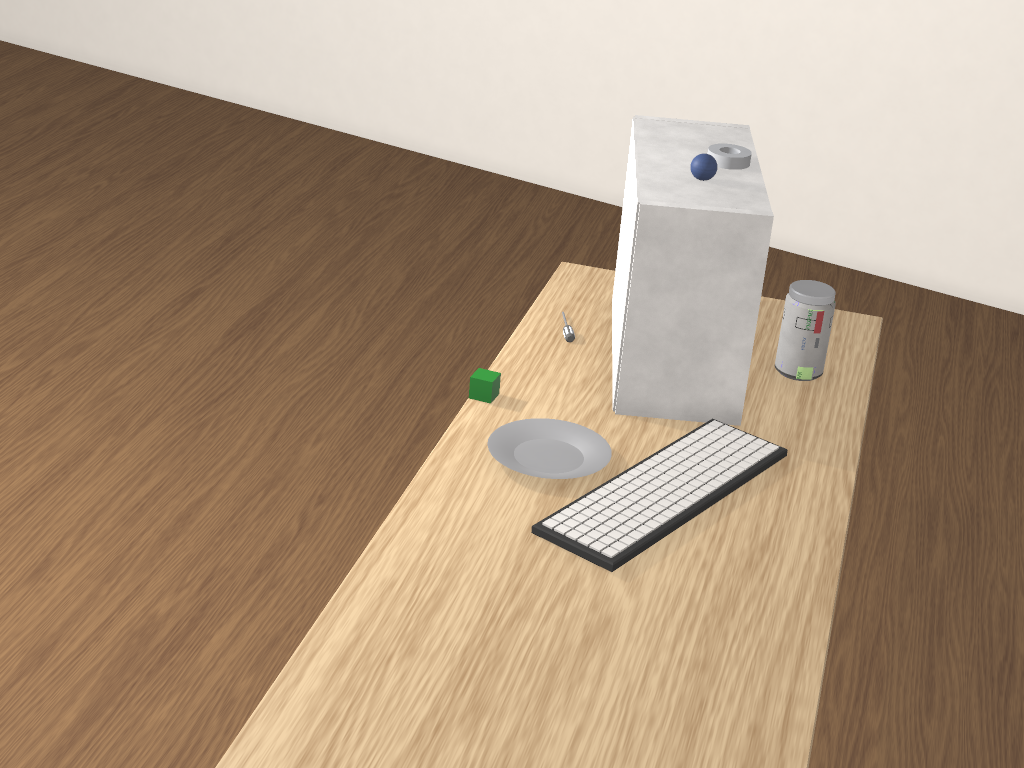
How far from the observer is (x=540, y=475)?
2190 millimetres

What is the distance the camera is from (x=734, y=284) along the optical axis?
90.57 inches

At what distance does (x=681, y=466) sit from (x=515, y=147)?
321.1 cm

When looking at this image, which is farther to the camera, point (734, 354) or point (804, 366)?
point (804, 366)

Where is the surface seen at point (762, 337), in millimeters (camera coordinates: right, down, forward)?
(421, -78, 2696)

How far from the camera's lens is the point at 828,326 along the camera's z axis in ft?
8.270

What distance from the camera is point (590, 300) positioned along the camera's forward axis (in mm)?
2781

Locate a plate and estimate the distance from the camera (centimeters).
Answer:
(549, 448), 228.3 centimeters

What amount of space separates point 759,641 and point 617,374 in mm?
592

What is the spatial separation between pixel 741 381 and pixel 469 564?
1.907 feet

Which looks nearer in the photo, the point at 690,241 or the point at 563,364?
the point at 690,241

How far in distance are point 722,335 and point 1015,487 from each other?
1.639 metres

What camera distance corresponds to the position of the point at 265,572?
3153 millimetres

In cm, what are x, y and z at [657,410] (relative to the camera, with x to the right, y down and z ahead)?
(21.7, 4.0, 239.6)

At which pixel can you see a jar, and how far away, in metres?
[805, 330], 2.511 metres

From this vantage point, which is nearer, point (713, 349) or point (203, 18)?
point (713, 349)

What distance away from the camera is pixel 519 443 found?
90.10 inches

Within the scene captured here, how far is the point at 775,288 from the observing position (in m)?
4.668

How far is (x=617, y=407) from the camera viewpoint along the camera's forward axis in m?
2.398
